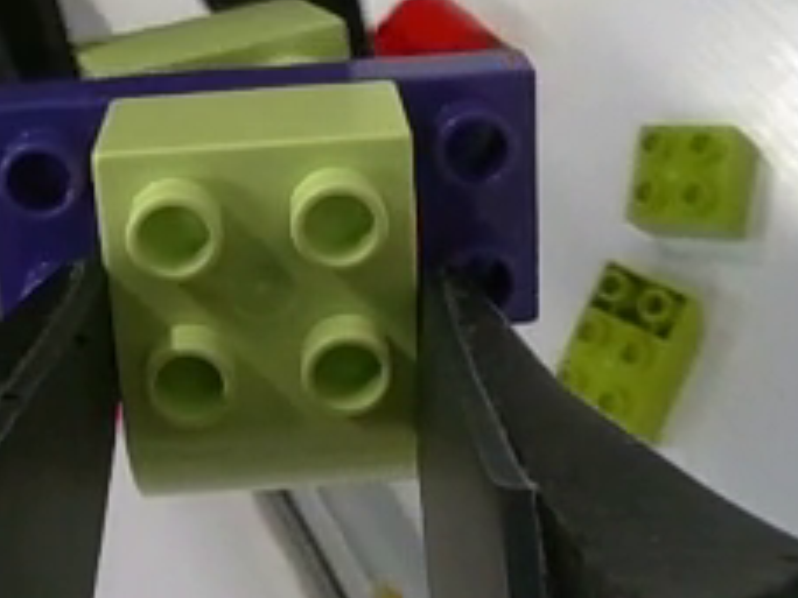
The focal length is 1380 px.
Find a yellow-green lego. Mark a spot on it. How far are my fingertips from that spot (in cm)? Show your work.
Where the fingertips would meet: pixel (267, 292), depth ≈ 14.9 cm
Yellow-green lego: pixel (257, 211), depth ≈ 13.6 cm
Forward = object depth - fingertip depth = 13.6 - 14.9 = -1.3 cm
Right of the fingertips ≈ 0.0 cm
Down from the fingertips ≈ -1.0 cm
Distance = sqrt(forward^2 + right^2 + down^2) = sqrt((-1.3)^2 + 0.0^2 + (-1.0)^2) = 1.6 cm
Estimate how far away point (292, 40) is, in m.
0.17
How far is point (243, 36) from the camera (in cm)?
17.5
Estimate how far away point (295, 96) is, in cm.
14.7
